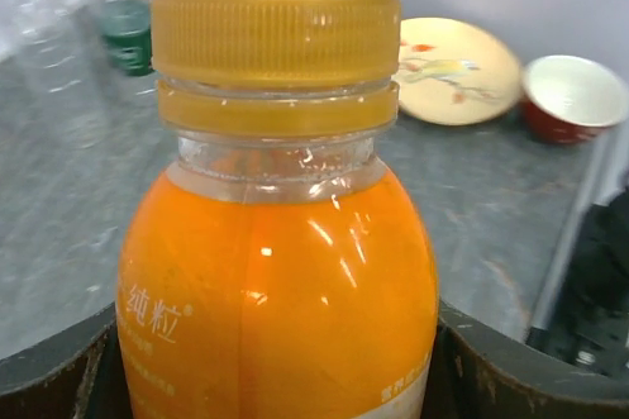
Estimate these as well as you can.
Give the straight-line distance between the orange juice bottle and the tool tip. [inches] No need to be exact. Write numbers in words.
=> Three inches.
